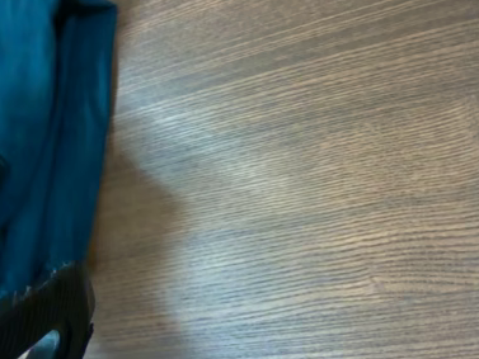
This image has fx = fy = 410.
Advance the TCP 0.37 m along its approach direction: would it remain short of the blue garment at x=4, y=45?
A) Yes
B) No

B

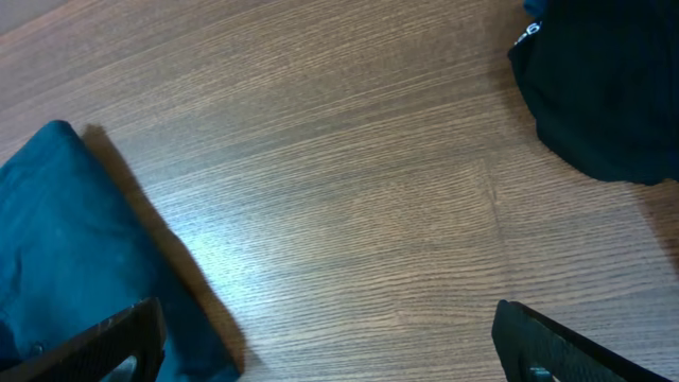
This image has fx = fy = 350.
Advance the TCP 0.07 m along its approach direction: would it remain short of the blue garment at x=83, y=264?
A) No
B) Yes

B

